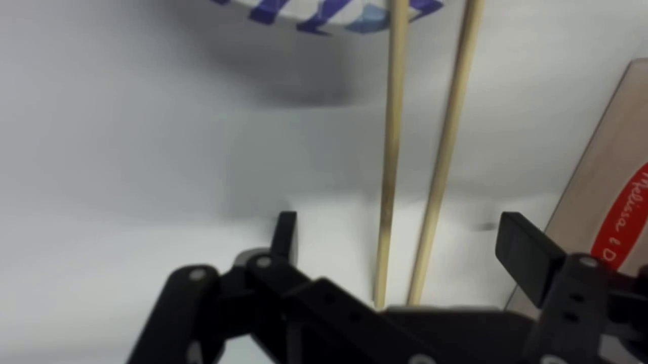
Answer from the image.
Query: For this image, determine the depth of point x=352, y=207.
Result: 6.3in
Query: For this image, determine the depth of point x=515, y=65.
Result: 6.0in
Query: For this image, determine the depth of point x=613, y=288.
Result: 4.4in
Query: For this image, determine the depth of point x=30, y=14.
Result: 4.9in
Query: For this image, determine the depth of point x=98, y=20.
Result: 5.1in
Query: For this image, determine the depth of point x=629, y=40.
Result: 6.1in
